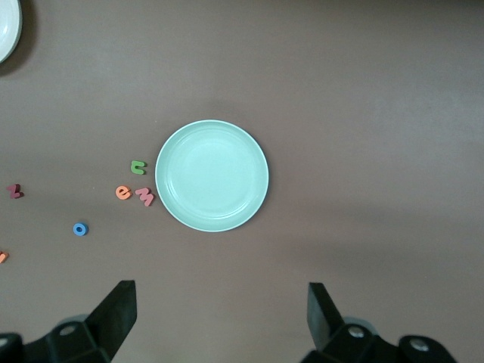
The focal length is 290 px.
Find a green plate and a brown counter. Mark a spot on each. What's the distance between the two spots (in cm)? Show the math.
Green plate: at (212, 175), depth ≈ 53.0 cm
Brown counter: at (363, 91), depth ≈ 49.7 cm
Gap in the image plane ≈ 29.8 cm
Depth gap = 53.0 − 49.7 = 3.3 cm
Distance = √(gap in the image plane² + depth gap²) = √(29.8² + 3.3²) = 30.0 cm
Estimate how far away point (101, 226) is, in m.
0.57
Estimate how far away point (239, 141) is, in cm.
50.9
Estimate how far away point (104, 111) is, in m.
0.53
